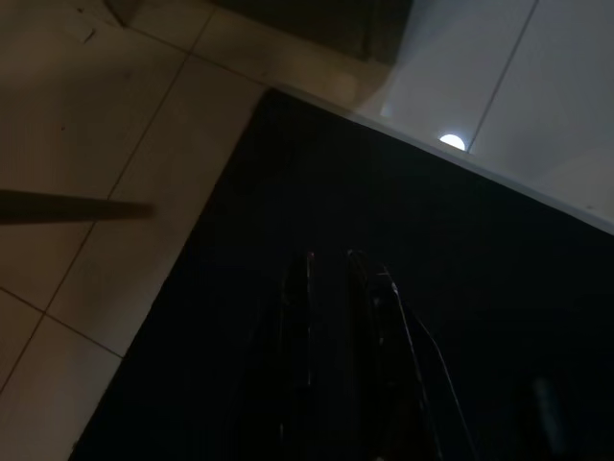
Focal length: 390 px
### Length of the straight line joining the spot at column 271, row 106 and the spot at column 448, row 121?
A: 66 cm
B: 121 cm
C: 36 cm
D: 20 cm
C: 36 cm

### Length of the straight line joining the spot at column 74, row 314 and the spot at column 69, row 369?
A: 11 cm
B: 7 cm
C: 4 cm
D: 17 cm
A: 11 cm

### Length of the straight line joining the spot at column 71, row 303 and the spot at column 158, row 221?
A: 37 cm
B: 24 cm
B: 24 cm

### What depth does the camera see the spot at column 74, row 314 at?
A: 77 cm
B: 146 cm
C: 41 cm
A: 77 cm

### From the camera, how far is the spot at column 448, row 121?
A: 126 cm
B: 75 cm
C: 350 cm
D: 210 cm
B: 75 cm

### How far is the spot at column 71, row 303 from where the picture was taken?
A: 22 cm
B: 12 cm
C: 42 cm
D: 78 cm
D: 78 cm

